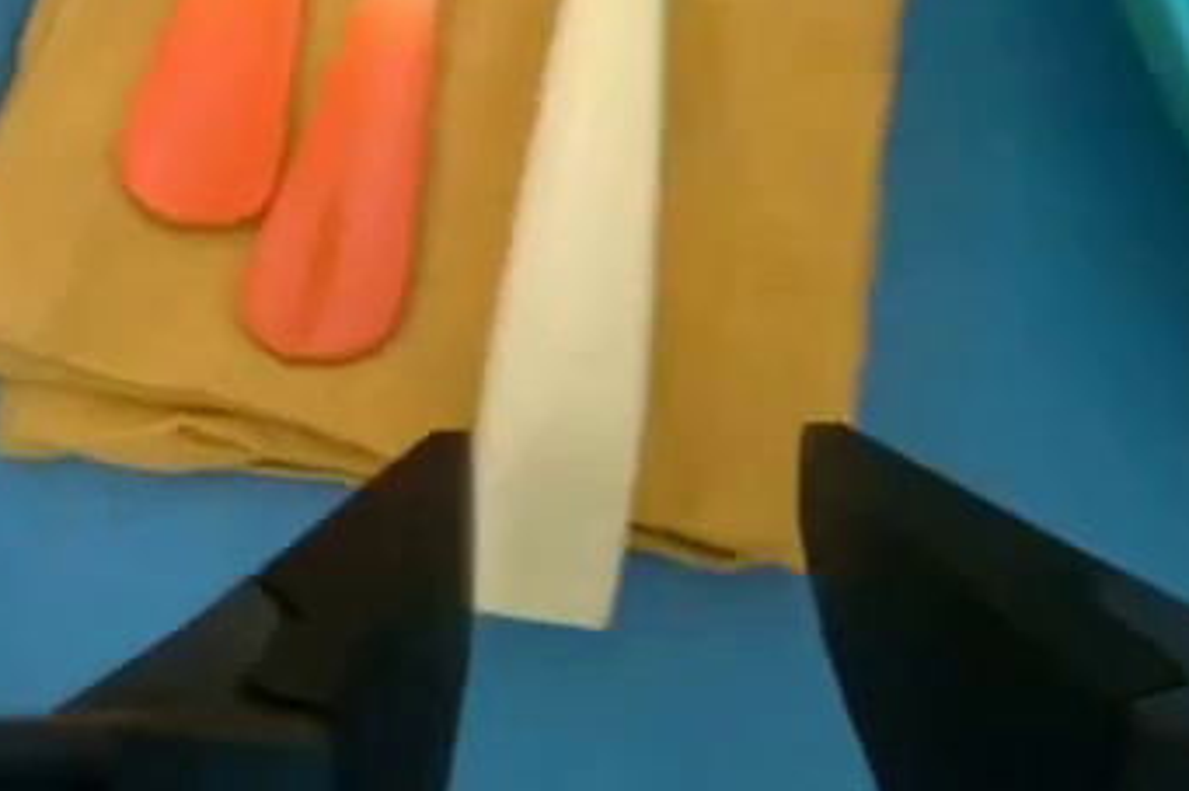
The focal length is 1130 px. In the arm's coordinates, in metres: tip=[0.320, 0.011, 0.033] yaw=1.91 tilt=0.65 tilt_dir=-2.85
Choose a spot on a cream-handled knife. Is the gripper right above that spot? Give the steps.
Cream-handled knife: pixel (577, 290)
Where the gripper would land: (602, 488)
Offset right in the picture ≈ -0.003 m
Offset up in the picture ≈ 0.024 m
Picture right, in the arm's axes = (cos(yaw), sin(yaw)) = (cos(1.91), sin(1.91)) = (-0.333, 0.943)
Picture up, in the arm's axes = (-sin(yaw), cos(yaw)) = (-0.943, -0.333)
Move = offset right * picture right + offset up * picture up = -0.003 * (-0.333, 0.943) + 0.024 * (-0.943, -0.333) = (-0.022, -0.011) m
Goal = tip + move = (0.320, 0.011) + (-0.022, -0.011) = (0.298, 0.000) m
Distance to move = sqrt((-0.022)^2 + (-0.011)^2) = 0.025 m
Lined up (within 0.02 m)? 0.025 >= 0.02, so no
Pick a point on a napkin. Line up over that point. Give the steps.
Napkin: pixel (828, 151)
Where the gripper would land: (602, 488)
Offset right in the picture ≈ 0.030 m
Offset up in the picture ≈ 0.043 m
Picture right, in the arm's axes = (cos(yaw), sin(yaw)) = (cos(1.91), sin(1.91)) = (-0.333, 0.943)
Picture up, in the arm's axes = (-sin(yaw), cos(yaw)) = (-0.943, -0.333)
Move = offset right * picture right + offset up * picture up = 0.030 * (-0.333, 0.943) + 0.043 * (-0.943, -0.333) = (-0.051, 0.014) m
Goal = tip + move = (0.320, 0.011) + (-0.051, 0.014) = (0.269, 0.025) m
Distance to move = sqrt((-0.051)^2 + 0.014^2) = 0.053 m
Lined up before the move (within 0.02 m)? 0.053 >= 0.02, so no
